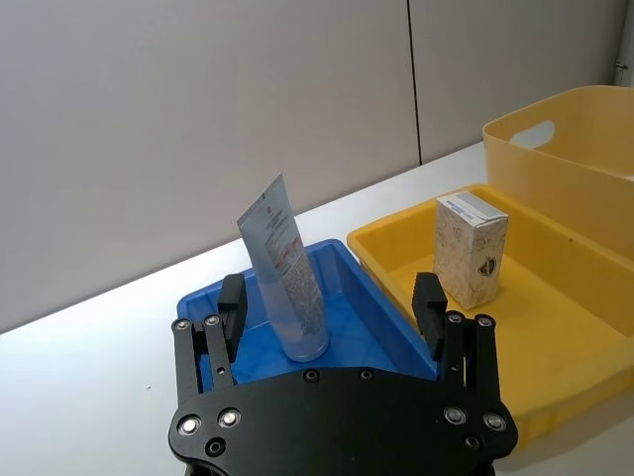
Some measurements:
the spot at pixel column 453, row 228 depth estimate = 37cm.
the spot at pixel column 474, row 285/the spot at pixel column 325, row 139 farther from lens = The spot at pixel column 325, row 139.
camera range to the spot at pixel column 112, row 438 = 35cm.
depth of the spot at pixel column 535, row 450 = 27cm.
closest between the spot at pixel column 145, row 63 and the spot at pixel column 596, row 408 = The spot at pixel column 596, row 408.
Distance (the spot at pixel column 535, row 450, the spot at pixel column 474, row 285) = 14cm.
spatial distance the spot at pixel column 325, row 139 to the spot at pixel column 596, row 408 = 44cm.
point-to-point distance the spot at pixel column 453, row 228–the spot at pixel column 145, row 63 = 37cm.
